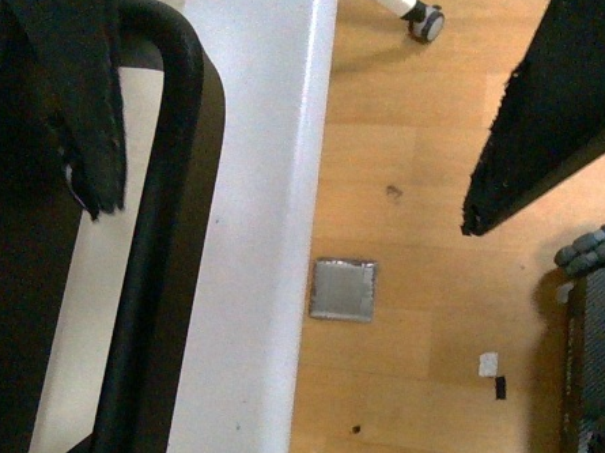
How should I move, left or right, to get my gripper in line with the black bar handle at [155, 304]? left
